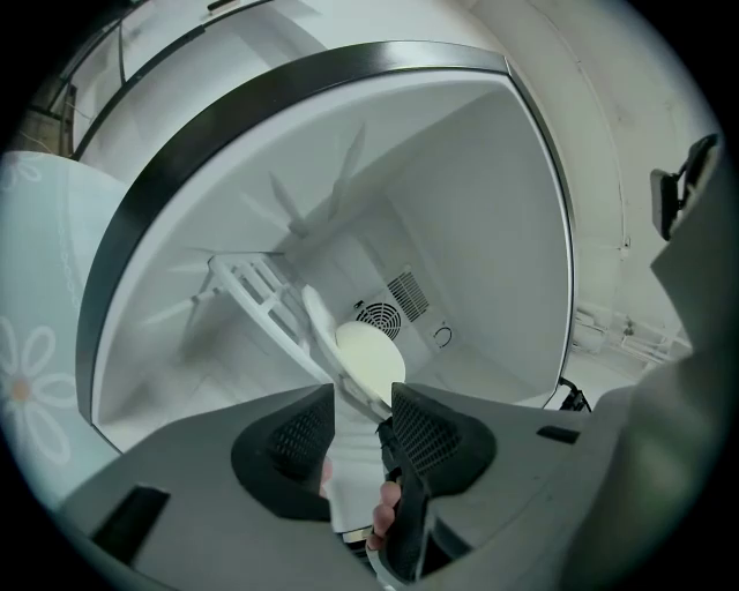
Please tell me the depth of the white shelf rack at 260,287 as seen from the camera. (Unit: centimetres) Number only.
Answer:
10
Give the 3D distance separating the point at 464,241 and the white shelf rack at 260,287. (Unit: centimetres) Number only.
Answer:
20
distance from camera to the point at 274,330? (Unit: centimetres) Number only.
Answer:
8
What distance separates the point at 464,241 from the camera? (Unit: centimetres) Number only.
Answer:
18
